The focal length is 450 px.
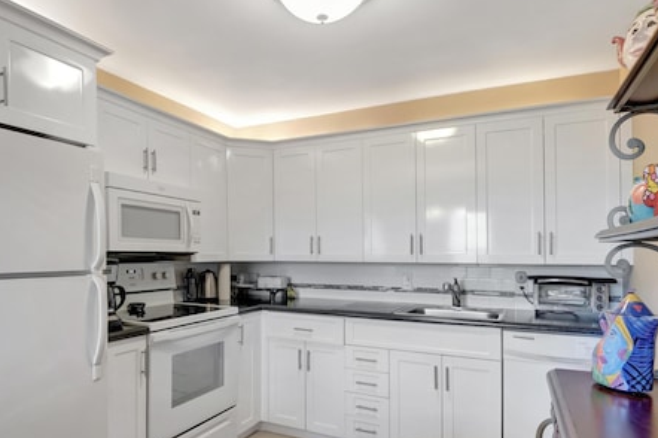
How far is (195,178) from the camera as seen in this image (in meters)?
3.29

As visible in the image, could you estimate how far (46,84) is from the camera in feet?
6.12

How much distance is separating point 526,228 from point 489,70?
43.1 inches

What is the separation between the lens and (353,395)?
306 centimetres

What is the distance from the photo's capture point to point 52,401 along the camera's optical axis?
172 cm

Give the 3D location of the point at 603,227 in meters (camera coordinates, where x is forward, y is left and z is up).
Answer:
(2.89, -1.68, -0.06)

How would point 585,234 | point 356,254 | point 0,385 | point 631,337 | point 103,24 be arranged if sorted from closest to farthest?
point 631,337
point 0,385
point 103,24
point 585,234
point 356,254

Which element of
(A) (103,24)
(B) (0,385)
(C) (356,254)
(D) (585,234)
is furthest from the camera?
(C) (356,254)

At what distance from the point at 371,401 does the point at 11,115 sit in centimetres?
261

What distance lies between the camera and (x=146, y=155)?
9.36ft

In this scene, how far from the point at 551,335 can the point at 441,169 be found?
4.26 ft

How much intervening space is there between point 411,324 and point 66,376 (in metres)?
2.00

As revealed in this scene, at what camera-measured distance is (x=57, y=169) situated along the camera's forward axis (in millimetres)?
1802

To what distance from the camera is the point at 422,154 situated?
10.9ft

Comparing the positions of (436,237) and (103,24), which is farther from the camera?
(436,237)

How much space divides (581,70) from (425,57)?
1127 mm

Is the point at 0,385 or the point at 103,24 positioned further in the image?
the point at 103,24

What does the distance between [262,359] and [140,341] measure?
126 cm

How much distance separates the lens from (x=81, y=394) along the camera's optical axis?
1837 mm

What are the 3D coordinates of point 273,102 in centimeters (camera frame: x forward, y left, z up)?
(369, 47, 95)

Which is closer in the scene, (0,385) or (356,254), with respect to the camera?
(0,385)

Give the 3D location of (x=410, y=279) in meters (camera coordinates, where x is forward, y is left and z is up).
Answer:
(3.63, -0.64, -0.49)

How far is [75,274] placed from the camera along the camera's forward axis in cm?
185
